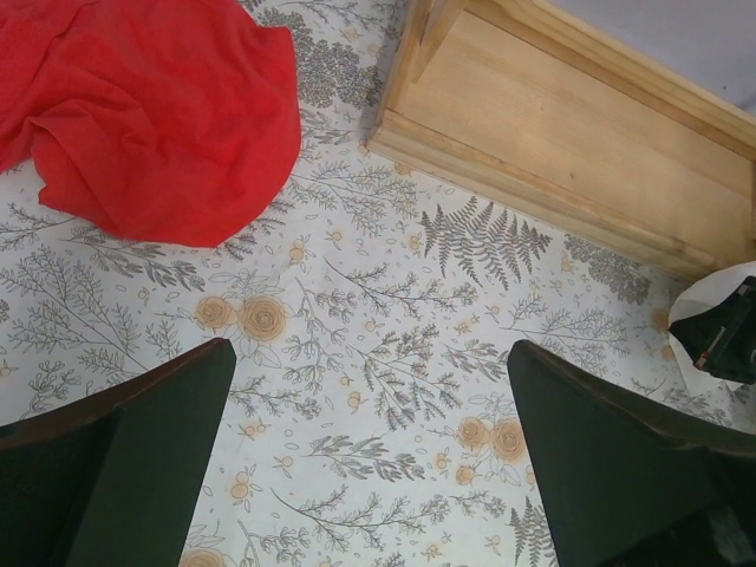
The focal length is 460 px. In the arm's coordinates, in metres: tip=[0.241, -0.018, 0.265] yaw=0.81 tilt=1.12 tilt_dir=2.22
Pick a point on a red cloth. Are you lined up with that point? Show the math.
Red cloth: pixel (154, 112)
Spot straight below the gripper: (280, 375)
Gap right in the image ≈ -0.113 m
Gap up in the image ≈ 0.206 m
Image right, in the arm's axes = (cos(yaw), sin(yaw)) = (cos(0.81), sin(0.81)) = (0.689, 0.724)
Image up, in the arm's axes = (-sin(yaw), cos(yaw)) = (-0.724, 0.689)
Move = gap right * image right + gap up * image up = -0.113 * (0.689, 0.724) + 0.206 * (-0.724, 0.689) = (-0.227, 0.060) m
Goal = tip + move = (0.241, -0.018) + (-0.227, 0.060) = (0.014, 0.042) m
Length of the move = sqrt((-0.227)^2 + 0.060^2) = 0.235 m
Lined up (within 0.02 m)? 0.235 >= 0.02, so no
